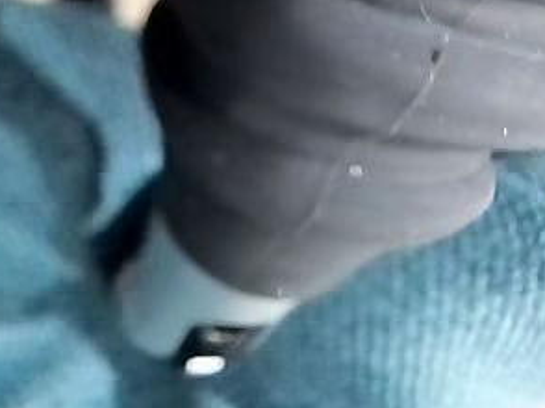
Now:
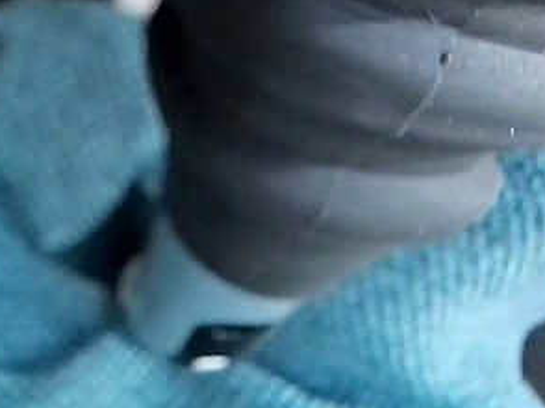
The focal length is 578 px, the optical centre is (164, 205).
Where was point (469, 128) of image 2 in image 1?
on the gripper
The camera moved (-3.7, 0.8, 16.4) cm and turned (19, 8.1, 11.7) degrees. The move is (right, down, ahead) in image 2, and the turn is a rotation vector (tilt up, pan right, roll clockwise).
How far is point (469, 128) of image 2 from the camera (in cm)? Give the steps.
Same point in image 1: it moves with the camera, so can't triangulate
Estimated depth ~ 5.8 cm
